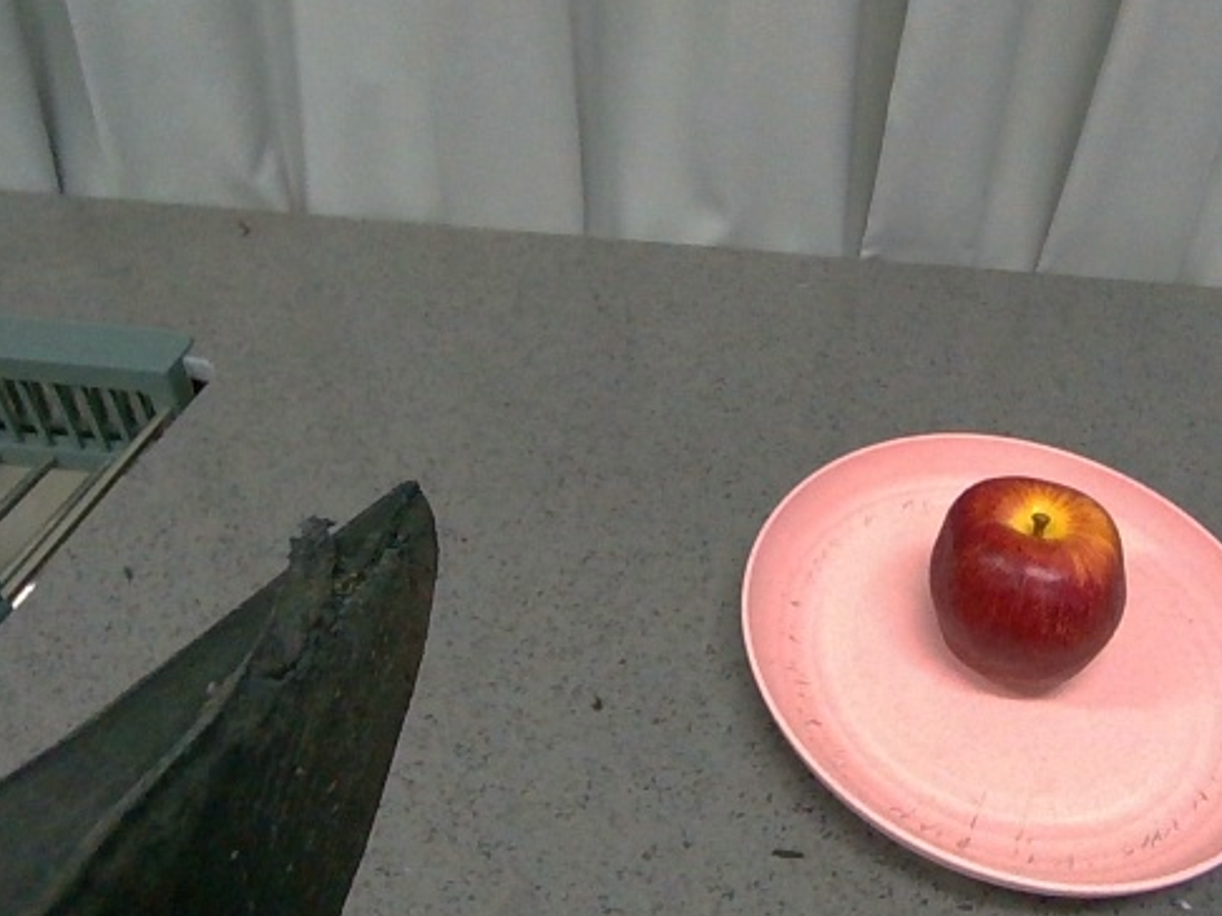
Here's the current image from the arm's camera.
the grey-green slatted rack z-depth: 0.596 metres
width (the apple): 0.073 metres
